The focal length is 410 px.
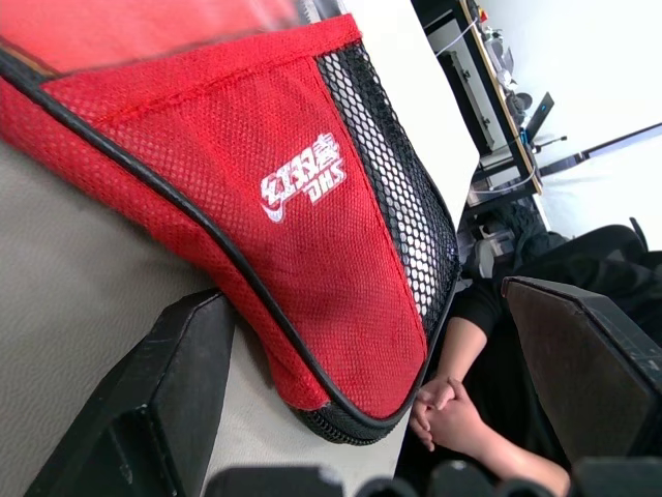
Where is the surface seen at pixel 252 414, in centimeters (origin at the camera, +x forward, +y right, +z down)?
(11.0, -2.1, 4.4)

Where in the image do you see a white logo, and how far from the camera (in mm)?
[301, 179], 113 mm

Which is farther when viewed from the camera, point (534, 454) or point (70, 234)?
point (534, 454)

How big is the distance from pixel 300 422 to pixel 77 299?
7.3cm

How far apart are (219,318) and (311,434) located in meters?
0.07

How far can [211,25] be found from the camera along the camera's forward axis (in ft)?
0.42

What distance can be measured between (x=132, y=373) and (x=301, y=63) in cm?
10.6

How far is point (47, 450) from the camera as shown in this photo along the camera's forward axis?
0.245ft

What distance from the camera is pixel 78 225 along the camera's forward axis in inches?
3.39

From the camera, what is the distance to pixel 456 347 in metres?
0.68

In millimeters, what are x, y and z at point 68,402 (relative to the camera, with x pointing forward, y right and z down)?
(78, -51, 29)

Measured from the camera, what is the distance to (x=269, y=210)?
0.10 meters

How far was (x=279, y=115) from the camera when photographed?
0.11 metres

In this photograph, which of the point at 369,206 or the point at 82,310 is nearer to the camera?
the point at 82,310

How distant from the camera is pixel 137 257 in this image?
0.09m

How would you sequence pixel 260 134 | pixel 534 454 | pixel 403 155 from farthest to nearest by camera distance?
pixel 534 454
pixel 403 155
pixel 260 134

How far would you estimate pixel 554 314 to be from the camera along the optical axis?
8.2 cm

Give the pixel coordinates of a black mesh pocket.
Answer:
(398, 207)

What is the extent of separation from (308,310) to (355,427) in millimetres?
36
